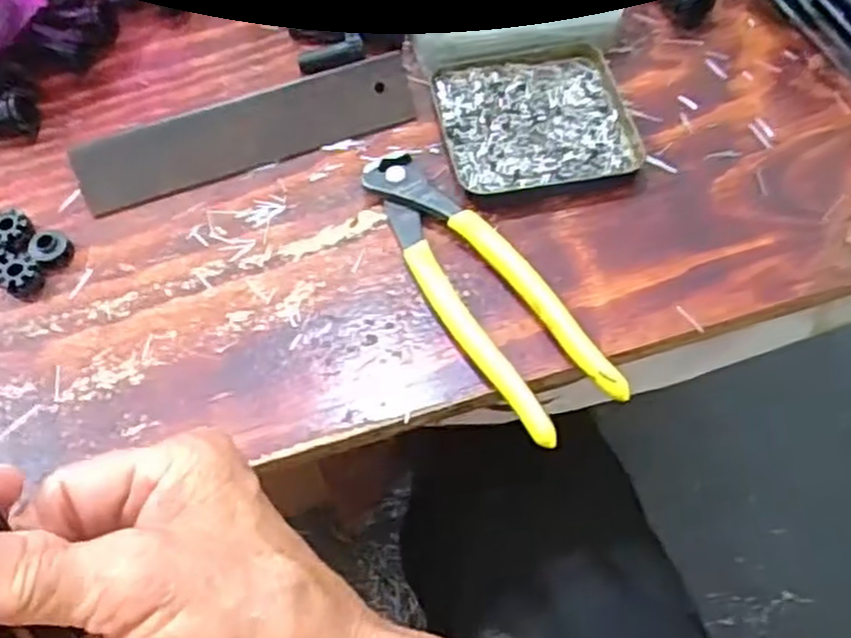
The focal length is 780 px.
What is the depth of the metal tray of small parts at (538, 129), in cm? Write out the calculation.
Edge pixels: (441, 136), (626, 107)
True size across the line of sight ~ 9.9 cm
Apparent size = sqrt((626 - 441)**2 + (136 - 107)**2) = 187 px
Depth = focal length * true size / apparent size = 780 * 9.9 / 187 = 41.3 cm
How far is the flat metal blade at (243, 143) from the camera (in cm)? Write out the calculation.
Edge pixels: (77, 182), (408, 80)
True size across the line of sight ~ 18.2 cm
Apparent size = sqrt((408 - 77)**2 + (182 - 80)**2) = 346 px
Depth = focal length * true size / apparent size = 780 * 18.2 / 346 = 41.0 cm
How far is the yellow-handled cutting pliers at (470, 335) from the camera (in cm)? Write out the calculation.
Edge pixels: (362, 182), (552, 422)
True size across the line of sight ~ 14.1 cm
Apparent size = sqrt((552 - 362)**2 + (422 - 182)**2) = 306 px
Depth = focal length * true size / apparent size = 780 * 14.1 / 306 = 35.9 cm
